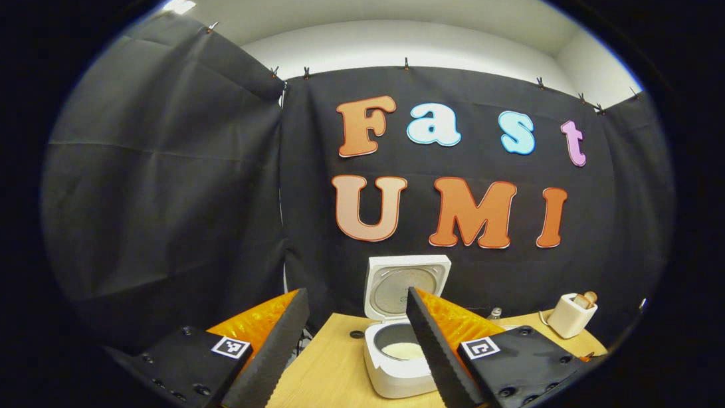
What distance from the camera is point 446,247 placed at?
804 mm

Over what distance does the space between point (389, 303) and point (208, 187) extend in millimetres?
719

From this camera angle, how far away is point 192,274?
486 mm

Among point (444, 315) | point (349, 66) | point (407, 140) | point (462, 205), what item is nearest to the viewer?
point (444, 315)

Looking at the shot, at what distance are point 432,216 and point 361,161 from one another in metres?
0.400

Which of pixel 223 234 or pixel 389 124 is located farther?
pixel 389 124

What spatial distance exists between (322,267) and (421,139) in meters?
0.825

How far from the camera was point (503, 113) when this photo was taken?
0.731m

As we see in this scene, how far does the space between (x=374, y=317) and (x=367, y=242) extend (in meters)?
0.412

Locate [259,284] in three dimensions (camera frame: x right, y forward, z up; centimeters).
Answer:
(-45.8, 81.0, -40.6)

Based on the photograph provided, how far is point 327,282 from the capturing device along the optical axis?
1.003m

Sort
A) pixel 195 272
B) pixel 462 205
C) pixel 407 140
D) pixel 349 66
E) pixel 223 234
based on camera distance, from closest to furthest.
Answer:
pixel 195 272, pixel 223 234, pixel 462 205, pixel 407 140, pixel 349 66

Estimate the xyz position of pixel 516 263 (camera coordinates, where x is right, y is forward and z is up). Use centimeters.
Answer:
(67.2, 71.4, -29.0)

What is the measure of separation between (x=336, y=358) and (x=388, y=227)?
24.16 inches

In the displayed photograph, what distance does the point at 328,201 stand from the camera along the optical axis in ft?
3.199

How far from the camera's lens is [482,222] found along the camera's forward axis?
2.497ft

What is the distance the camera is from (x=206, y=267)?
0.550 m

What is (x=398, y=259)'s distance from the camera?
1.712 ft

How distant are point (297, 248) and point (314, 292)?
28.4cm

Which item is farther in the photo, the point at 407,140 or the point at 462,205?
the point at 407,140

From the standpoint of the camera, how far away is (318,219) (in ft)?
3.288

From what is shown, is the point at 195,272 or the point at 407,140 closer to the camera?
the point at 195,272

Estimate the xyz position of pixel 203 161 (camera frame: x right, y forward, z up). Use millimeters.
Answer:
(-536, 558, 166)
